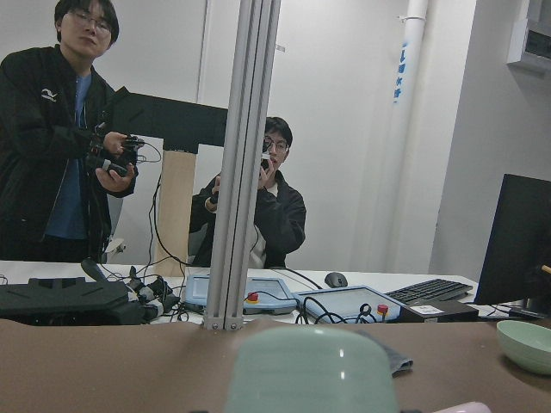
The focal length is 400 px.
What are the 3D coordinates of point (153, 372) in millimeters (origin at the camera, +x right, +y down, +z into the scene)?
(-165, 221, 542)

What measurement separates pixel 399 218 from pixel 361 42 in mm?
1238

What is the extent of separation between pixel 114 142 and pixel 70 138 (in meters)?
0.201

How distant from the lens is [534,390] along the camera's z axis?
2.050ft

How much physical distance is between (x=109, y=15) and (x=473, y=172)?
81.60 inches

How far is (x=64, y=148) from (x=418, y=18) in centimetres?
215.0

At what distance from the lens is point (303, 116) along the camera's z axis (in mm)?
2735

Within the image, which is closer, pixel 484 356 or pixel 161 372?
pixel 161 372

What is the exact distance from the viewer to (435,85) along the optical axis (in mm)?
2444

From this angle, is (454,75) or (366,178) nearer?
(454,75)

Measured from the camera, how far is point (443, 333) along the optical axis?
814 millimetres

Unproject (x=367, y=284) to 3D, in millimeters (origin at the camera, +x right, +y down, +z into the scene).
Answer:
(327, 271, 1437)

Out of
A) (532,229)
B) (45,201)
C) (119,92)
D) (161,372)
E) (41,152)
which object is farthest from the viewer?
(45,201)

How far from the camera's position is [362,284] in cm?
142.9

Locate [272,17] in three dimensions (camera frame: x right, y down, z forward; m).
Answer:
(-0.005, -0.306, 0.641)

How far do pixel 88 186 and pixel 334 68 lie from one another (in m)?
1.842

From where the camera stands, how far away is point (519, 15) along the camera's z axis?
2.272 meters

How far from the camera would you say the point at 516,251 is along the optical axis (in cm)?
96.8

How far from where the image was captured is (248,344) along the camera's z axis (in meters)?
0.142

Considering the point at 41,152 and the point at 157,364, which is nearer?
the point at 157,364

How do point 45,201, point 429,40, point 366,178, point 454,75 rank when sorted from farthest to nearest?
point 366,178, point 429,40, point 454,75, point 45,201

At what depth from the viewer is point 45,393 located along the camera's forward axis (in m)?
0.470

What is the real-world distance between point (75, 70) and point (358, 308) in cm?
130.6
